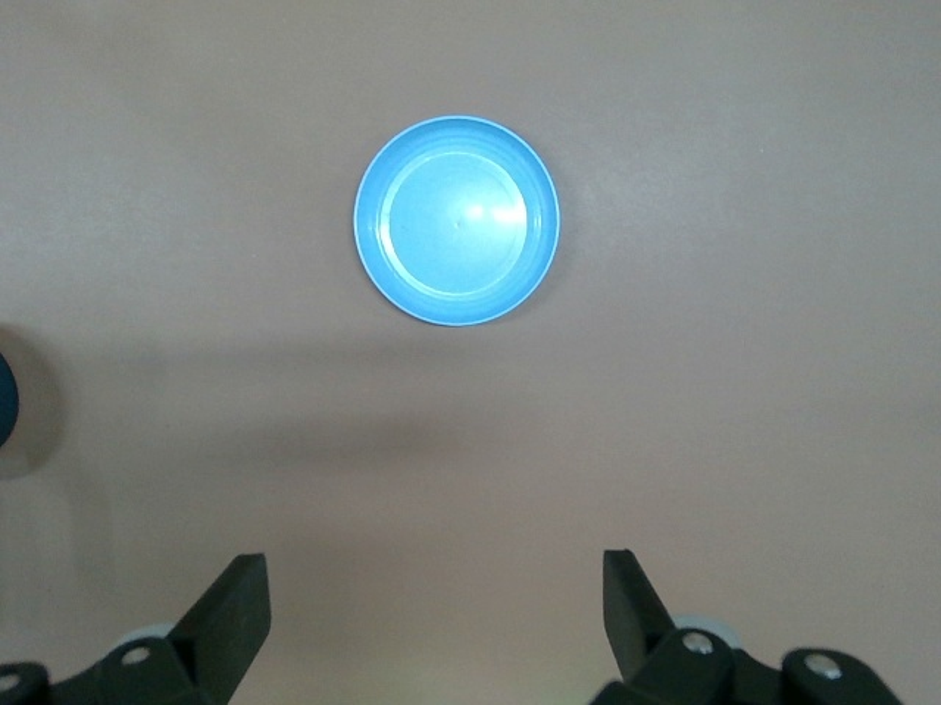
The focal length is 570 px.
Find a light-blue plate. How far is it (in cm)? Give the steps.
Position in the image: (456, 216)
Endpoints: (457, 116), (457, 325)
Size in the image = 325 − 116 = 209 px
Physical size ≈ 19.7 cm
Distance = focal length × physical size / size in the image = 570 × 19.7 / 209 = 53.7 cm
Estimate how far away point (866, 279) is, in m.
0.56
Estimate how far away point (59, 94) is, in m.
0.56
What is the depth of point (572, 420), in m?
0.59
